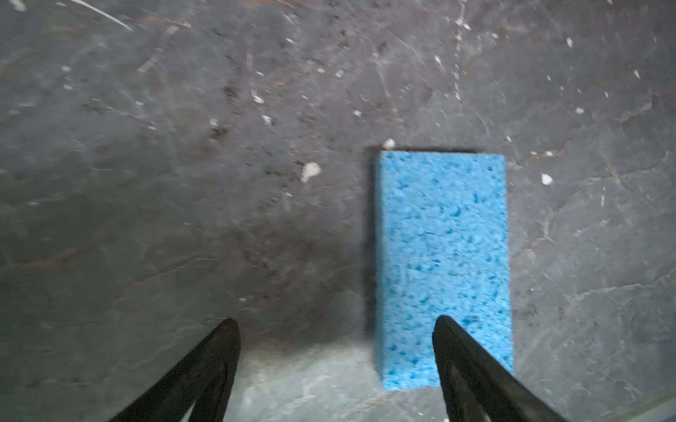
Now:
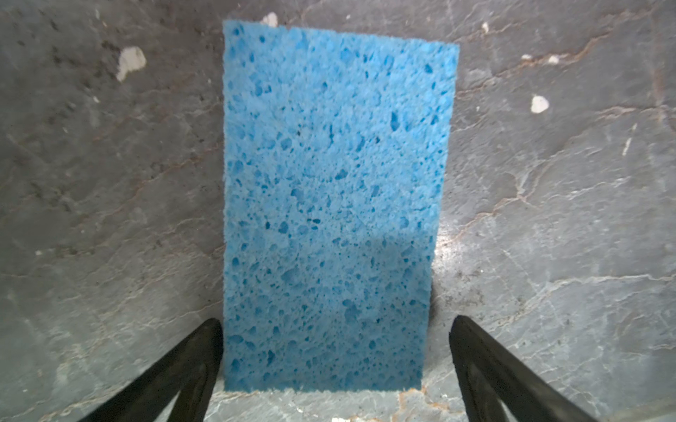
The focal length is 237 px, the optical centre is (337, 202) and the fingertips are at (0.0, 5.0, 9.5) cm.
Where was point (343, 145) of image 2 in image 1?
[448, 213]
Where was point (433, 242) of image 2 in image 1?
[507, 269]
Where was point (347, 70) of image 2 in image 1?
[446, 172]
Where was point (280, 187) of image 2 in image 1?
[415, 241]
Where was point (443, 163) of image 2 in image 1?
[505, 220]
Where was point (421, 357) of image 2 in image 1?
[511, 353]
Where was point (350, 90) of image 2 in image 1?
[450, 182]
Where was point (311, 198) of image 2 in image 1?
[433, 247]
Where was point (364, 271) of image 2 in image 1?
[469, 292]
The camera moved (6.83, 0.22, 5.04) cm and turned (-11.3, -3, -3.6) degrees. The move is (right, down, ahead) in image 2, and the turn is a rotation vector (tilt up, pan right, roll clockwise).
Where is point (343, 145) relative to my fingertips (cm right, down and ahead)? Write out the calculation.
In image 1: (448, 213)
Lens distortion: small
Without the rotation = (448, 213) rotated by (11.3, 3, 3.6) degrees = (465, 173)
Disparity in x = 465 − 343 = 122 px
Pixels from centre = 465 − 337 = 128 px
Depth = (focal length × move right − pixels from centre × move ahead) / disparity = (237 × 6.83 − 128 × 5.04) / 122 = (1618.71 − 645.12) / 122 = 973.59 / 122 = 8.0 cm
Right of the camera = (x − centre x) × depth / focal length = (343 − 337) × 8.0 / 237 = 0.2 cm
Down from the camera = (y − centre y) × depth / focal length = (145 − 202) × 8.0 / 237 = -1.9 cm
From the fingertips = (right, down, depth) − fingertips = (0.2, -1.9, 8.0) − (0.0, 5.0, 9.5) = (0.2, -6.9, -1.5) cm
If I closed now, would that point be between the fingertips? no
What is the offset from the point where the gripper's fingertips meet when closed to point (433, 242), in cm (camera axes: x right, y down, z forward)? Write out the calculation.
In image 1: (507, 269)
Lens distortion: small
Without the rotation = (507, 269) rotated by (11.3, 3, 3.6) degrees = (516, 233)
Disparity in x = 516 − 433 = 83 px
Pixels from centre = 516 − 337 = 179 px
Depth = (focal length × move right − pixels from centre × move ahead) / disparity = (237 × 6.83 − 179 × 5.04) / 83 = (1618.71 − 902.16) / 83 = 716.55 / 83 = 8.6 cm
Right of the camera = (x − centre x) × depth / focal length = (433 − 337) × 8.6 / 237 = 3.5 cm
Down from the camera = (y − centre y) × depth / focal length = (242 − 202) × 8.6 / 237 = 1.5 cm
From the fingertips = (right, down, depth) − fingertips = (3.5, 1.5, 8.6) − (0.0, 5.0, 9.5) = (3.5, -3.5, -0.9) cm
If I closed now, would that point be between the fingertips? no
